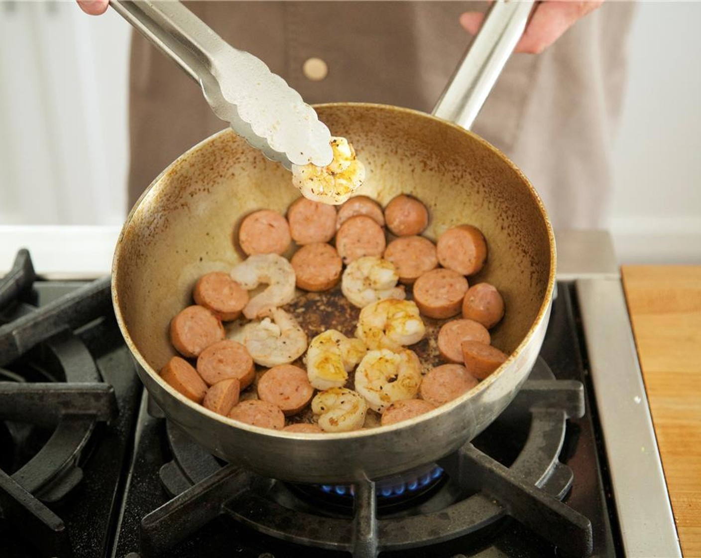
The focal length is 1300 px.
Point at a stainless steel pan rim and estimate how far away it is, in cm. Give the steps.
Location: (357, 433)
Opposite edges: (118, 324), (553, 275)
Span in the image = √((553 − 118)² + (324 − 275)²) = 438 px
Physical span ≈ 23.0 cm
Depth = focal length × physical span / span in the image = 1300 × 23.0 / 438 = 68.3 cm
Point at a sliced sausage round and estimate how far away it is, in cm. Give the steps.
Location: (446, 383)
Opposite edges: (419, 392), (474, 376)
Span in the image = √((474 − 419)² + (392 − 376)²) = 57 px
Physical span ≈ 3.5 cm
Depth = focal length × physical span / span in the image = 1300 × 3.5 / 57 = 79.8 cm
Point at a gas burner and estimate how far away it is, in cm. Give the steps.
Location: (384, 491)
Opposite edges: (293, 491), (441, 484)
Span in the image = √((441 − 293)² + (491 − 484)²) = 148 px
Physical span ≈ 8.7 cm
Depth = focal length × physical span / span in the image = 1300 × 8.7 / 148 = 76.4 cm
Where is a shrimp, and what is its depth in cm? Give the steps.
Location: (273, 339)
Opposite edges: (229, 337), (306, 340)
Span in the image = √((306 − 229)² + (340 − 337)²) = 77 px
Physical span ≈ 5.0 cm
Depth = focal length × physical span / span in the image = 1300 × 5.0 / 77 = 84.4 cm
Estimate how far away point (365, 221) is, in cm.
90.2
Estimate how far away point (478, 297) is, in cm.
84.1
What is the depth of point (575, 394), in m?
0.778
